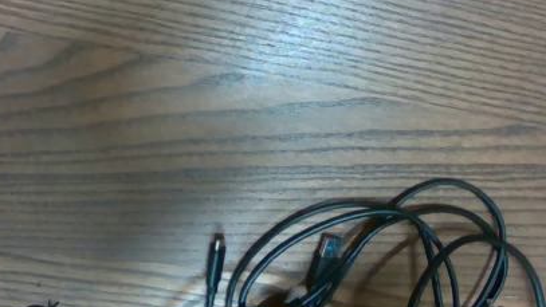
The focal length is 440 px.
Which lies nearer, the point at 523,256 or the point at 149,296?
the point at 149,296

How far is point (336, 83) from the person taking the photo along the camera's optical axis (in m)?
0.251

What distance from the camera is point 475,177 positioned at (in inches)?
10.95

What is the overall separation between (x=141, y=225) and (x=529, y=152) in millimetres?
247

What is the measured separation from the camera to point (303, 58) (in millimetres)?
245

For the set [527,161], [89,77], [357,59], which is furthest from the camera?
[527,161]

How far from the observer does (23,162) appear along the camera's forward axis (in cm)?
23.4

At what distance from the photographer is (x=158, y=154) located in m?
0.244

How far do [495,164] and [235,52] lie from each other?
0.584ft

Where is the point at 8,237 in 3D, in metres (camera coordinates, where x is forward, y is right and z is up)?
(0.241, -0.149, -0.048)

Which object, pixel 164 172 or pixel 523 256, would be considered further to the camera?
pixel 523 256

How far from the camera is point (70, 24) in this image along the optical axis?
22.4 centimetres

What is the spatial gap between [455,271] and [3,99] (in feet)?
0.960

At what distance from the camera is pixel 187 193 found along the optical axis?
0.251 meters

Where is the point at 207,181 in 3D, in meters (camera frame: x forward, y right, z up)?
(0.251, -0.038, -0.017)

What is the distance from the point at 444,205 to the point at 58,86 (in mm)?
238

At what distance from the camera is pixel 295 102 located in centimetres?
25.0
